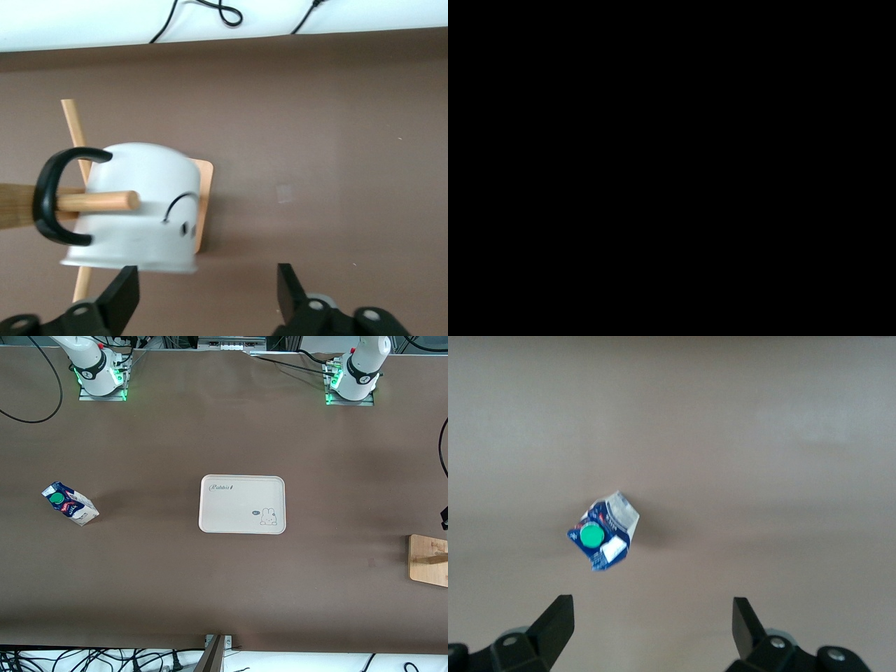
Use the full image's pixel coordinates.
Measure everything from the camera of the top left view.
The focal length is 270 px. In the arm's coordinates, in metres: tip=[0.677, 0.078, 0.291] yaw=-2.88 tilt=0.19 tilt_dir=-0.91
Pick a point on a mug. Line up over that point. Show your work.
Mug: at (150, 227)
Where the gripper would land: (234, 222)
Gap right in the image ≈ -0.036 m
Gap up in the image ≈ 0.028 m
Image right, in the arm's axes = (cos(yaw), sin(yaw)) = (cos(-2.88), sin(-2.88)) = (-0.966, -0.259)
Image up, in the arm's axes = (-sin(yaw), cos(yaw)) = (0.259, -0.966)
Move = gap right × image right + gap up × image up = -0.036 × (-0.966, -0.259) + 0.028 × (0.259, -0.966) = (0.042, -0.018) m
New position = tip + move = (0.677, 0.078) + (0.042, -0.018) = (0.719, 0.060) m
Length of the move = √(0.042² + (-0.018)²) = 0.046 m
Lined up before the move (within 0.02 m)? 0.046 ≥ 0.02, so no
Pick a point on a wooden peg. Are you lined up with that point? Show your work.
Wooden peg: at (97, 202)
Where the gripper would land: (234, 222)
Gap right in the image ≈ -0.054 m
Gap up in the image ≈ 0.045 m
Image right, in the arm's axes = (cos(yaw), sin(yaw)) = (cos(-2.88), sin(-2.88)) = (-0.966, -0.259)
Image up, in the arm's axes = (-sin(yaw), cos(yaw)) = (0.259, -0.966)
Move = gap right × image right + gap up × image up = -0.054 × (-0.966, -0.259) + 0.045 × (0.259, -0.966) = (0.064, -0.029) m
New position = tip + move = (0.677, 0.078) + (0.064, -0.029) = (0.741, 0.049) m
Length of the move = √(0.064² + (-0.029)²) = 0.070 m
Lined up (within 0.02 m)? 0.070 ≥ 0.02, so no
